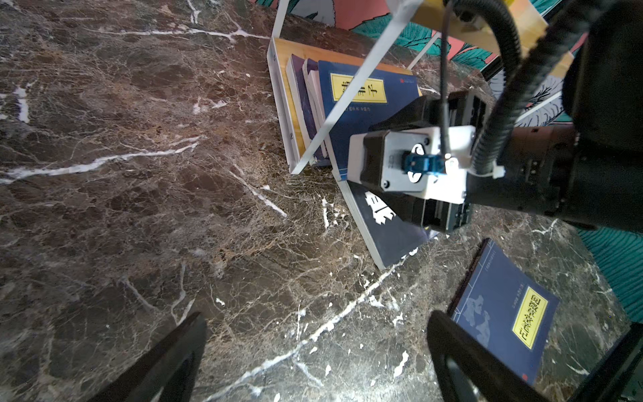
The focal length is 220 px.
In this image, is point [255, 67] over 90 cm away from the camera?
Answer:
no
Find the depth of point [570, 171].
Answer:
roughly 12.9 cm
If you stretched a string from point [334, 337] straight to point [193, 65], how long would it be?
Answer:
roughly 36.7 cm
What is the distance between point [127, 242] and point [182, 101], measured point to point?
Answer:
roughly 16.7 cm
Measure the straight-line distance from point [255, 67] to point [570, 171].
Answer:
roughly 36.8 cm
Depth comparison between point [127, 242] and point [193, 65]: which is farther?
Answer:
point [193, 65]
